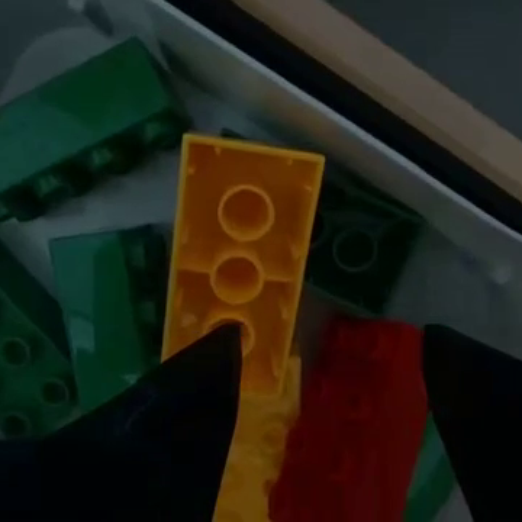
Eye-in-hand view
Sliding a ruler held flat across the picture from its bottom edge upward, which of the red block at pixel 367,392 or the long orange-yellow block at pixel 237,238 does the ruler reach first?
the red block
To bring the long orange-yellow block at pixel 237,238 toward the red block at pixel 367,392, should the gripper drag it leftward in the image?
no
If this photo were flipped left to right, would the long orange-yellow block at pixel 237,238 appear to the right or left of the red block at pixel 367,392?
right
